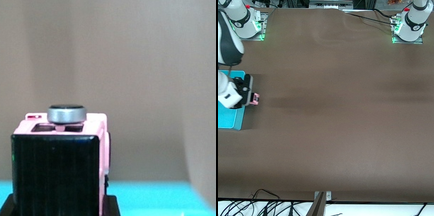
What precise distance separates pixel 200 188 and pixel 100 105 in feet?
0.544

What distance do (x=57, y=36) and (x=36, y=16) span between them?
38mm

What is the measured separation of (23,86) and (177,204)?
0.237m

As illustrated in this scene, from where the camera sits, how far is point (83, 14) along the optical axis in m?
0.340

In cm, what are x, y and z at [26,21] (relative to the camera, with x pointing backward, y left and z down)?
(-34.5, 10.6, -11.1)

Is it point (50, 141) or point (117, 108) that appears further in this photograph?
point (117, 108)

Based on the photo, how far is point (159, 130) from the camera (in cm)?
35.2

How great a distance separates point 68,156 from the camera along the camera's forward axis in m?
0.126

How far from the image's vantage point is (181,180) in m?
0.358

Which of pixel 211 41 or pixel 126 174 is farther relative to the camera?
pixel 126 174

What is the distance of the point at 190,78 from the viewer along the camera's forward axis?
343 millimetres

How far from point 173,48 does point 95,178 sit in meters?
0.251

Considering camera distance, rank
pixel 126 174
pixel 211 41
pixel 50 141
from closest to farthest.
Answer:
pixel 50 141 → pixel 211 41 → pixel 126 174

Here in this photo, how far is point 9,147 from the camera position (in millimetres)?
365

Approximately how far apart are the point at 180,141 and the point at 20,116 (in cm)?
21.0

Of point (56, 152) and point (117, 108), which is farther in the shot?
point (117, 108)

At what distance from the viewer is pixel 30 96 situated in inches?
14.00

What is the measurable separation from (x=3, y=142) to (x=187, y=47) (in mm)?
268

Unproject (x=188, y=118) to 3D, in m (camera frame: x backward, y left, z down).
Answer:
(-0.349, -0.099, 0.013)

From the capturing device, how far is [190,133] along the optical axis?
0.351 m

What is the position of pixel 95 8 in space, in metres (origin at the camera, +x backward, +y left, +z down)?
(-0.339, 0.015, -0.122)

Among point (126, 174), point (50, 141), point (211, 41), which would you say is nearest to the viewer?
point (50, 141)

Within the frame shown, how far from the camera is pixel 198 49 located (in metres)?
0.339
